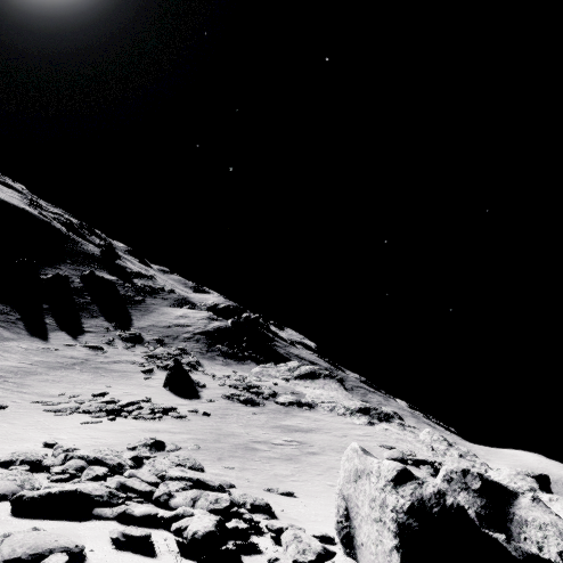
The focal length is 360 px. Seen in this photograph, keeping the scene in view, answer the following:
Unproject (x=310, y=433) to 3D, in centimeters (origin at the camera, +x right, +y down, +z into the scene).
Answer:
(171, 929, 2158)

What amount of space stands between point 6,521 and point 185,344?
3652 cm

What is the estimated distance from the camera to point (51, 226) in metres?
70.5

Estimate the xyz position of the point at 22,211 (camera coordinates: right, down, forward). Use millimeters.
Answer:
(-49102, -12827, 67607)

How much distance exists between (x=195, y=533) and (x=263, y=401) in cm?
2317

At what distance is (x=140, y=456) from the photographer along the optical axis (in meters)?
12.3

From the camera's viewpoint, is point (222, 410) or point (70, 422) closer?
point (70, 422)

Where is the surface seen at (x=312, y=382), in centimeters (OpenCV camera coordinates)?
(321, 1082, 3793)

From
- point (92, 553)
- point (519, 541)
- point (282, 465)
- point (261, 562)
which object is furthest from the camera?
point (282, 465)

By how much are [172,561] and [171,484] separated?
3.96 meters

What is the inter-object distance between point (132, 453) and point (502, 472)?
1779 cm

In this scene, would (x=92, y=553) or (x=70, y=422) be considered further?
(x=70, y=422)

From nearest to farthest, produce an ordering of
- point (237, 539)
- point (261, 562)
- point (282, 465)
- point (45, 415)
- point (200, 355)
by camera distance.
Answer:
point (261, 562) < point (237, 539) < point (282, 465) < point (45, 415) < point (200, 355)

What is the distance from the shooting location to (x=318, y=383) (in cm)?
3770

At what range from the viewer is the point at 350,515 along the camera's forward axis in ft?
22.1

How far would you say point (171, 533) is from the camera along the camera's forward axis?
656 cm

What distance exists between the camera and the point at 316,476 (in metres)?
14.5

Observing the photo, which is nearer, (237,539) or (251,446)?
(237,539)

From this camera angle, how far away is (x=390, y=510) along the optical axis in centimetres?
578

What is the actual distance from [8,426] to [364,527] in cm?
1627

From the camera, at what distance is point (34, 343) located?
1283 inches

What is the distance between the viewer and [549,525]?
7.91 m

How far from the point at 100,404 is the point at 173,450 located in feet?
28.9
